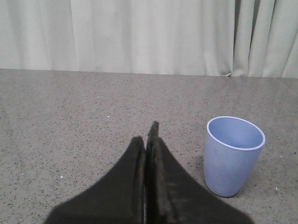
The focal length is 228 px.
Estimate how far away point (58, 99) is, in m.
0.61
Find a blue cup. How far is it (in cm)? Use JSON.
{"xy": [233, 156], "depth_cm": 30.1}
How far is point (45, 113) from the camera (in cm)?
54.6
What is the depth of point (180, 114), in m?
0.56
